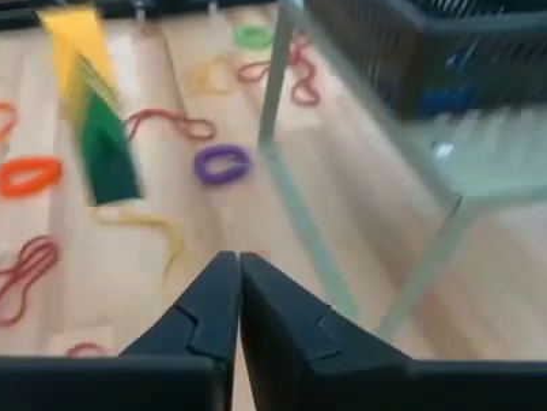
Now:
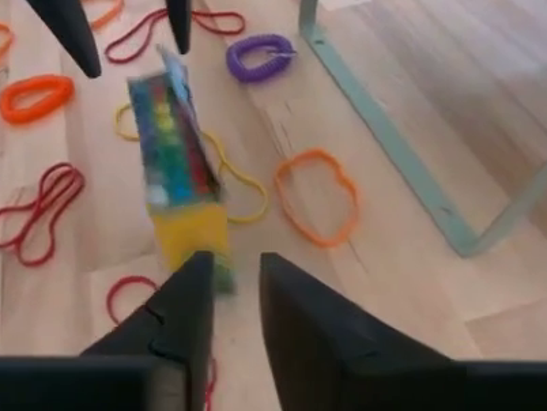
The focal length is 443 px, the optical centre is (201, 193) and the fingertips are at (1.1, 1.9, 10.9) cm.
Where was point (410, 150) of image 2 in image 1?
[332, 263]
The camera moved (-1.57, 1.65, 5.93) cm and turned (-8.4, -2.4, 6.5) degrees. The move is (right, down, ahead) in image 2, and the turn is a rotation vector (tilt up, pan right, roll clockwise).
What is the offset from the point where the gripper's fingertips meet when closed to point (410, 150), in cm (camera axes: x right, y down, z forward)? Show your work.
Same point in image 1: (332, 263)
Lens distortion: small
Corrected for the turn = (332, 263) rotated by (8.4, 2.4, -6.5) degrees = (354, 182)
Disparity in x = 354 - 410 = -56 px
Pixels from centre = 354 - 201 = 153 px
Depth = (focal length * move right - pixels from centre * move ahead) / disparity = (443 * (-1.57) - 153 * 5.93) / (-56) = (-695.51 - 907.29) / (-56) = -1602.8 / (-56) = 28.6 cm
Right of the camera = (x - centre x) * depth / focal length = (410 - 201) * 28.6 / 443 = 13.5 cm
Down from the camera = (y - centre y) * depth / focal length = (150 - 193) * 28.6 / 443 = -2.8 cm
Offset = (right, down, depth) - fingertips = (13.5, -2.8, 28.6) - (1.1, 1.9, 10.9) = (12.4, -4.7, 17.7) cm
Between the fingers? no
